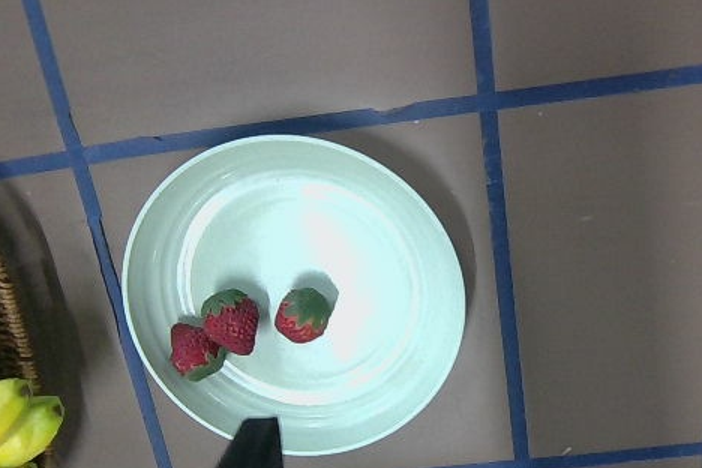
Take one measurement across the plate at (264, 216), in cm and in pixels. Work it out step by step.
True span ≈ 19.8 cm
Opposite edges: (126, 247), (461, 340)
Apparent span = sqrt((461 - 126)^2 + (340 - 247)^2) = 348 px
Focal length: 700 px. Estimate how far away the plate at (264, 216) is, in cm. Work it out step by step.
Distance = focal length * true span / apparent span = 700 * 19.8 / 348 = 39.8 cm
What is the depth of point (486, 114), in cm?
39.0
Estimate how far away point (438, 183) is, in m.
0.404
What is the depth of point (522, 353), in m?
0.436
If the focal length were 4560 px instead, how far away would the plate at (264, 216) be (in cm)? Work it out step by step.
Distance = focal length * true span / apparent span = 4560 * 19.8 / 348 = 259.4 cm
